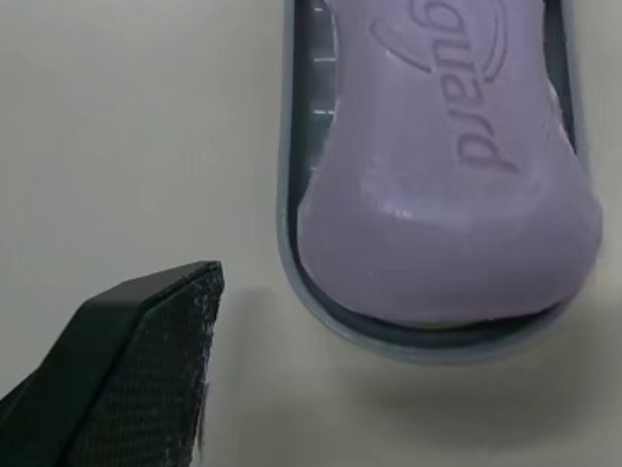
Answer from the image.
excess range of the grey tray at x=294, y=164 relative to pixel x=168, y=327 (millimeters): 35
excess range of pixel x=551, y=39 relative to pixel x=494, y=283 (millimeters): 32
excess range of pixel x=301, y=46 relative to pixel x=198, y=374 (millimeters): 29
